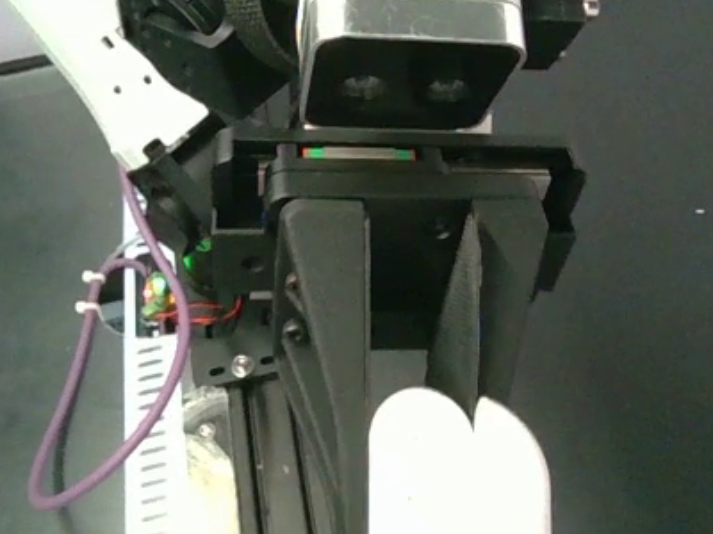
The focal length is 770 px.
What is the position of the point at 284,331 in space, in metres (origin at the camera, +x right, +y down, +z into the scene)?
(-0.019, 0.017, 0.209)

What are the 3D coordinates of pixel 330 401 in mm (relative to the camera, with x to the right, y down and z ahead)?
(-6, 31, 182)

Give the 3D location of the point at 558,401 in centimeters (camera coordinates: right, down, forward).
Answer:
(13.2, 8.7, 50.2)

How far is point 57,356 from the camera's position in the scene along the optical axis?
0.562 meters

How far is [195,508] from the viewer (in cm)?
48.6

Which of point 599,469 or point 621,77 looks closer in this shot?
point 599,469

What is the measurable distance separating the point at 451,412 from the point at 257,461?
0.344 m

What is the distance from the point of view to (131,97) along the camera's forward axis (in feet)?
1.453

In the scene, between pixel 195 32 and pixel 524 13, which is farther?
pixel 195 32

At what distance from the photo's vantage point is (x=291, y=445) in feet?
1.647

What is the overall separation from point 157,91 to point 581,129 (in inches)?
14.17

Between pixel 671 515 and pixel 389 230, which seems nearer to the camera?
pixel 389 230

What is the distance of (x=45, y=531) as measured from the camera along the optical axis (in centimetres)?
49.0

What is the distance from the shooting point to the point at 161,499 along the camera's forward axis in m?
0.492

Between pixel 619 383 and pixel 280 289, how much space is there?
364 millimetres

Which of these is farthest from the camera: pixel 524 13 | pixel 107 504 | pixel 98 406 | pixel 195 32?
pixel 98 406

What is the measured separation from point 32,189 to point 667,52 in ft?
1.876

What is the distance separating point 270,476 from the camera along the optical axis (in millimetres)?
492

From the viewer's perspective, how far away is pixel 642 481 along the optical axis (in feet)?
1.528

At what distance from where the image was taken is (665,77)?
66.2 cm

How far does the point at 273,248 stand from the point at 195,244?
0.964 ft

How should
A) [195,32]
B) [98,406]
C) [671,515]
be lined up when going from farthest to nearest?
[98,406]
[671,515]
[195,32]

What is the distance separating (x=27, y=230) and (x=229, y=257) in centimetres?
48.4
